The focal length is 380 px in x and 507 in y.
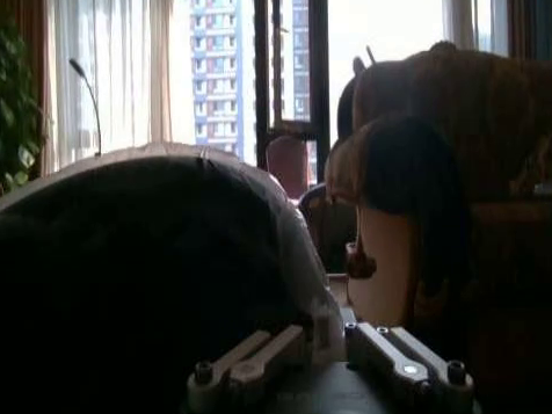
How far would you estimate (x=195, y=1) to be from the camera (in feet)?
12.127

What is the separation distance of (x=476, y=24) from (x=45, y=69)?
159.55 inches

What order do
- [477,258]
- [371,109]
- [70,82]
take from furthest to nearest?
1. [70,82]
2. [371,109]
3. [477,258]

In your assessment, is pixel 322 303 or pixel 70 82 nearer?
pixel 322 303

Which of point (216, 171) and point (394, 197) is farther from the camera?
point (394, 197)

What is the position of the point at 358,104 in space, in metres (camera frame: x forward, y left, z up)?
(1.644, -0.369, 0.339)

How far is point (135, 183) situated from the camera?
9.62 inches

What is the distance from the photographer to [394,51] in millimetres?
3623

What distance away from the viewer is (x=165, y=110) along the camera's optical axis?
11.593ft

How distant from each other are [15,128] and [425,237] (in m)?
3.106

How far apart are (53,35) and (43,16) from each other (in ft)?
0.447

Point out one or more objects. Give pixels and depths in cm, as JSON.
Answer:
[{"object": "trash bin", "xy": [96, 293], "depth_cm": 23.9}]

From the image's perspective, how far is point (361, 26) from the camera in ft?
12.181

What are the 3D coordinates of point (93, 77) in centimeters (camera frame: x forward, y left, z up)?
(358.8, 170.0, 91.2)

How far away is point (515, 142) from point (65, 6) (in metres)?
3.829

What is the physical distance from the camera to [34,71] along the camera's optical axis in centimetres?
350.8

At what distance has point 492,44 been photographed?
345.7 cm

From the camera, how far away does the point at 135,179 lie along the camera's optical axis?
24.4 cm
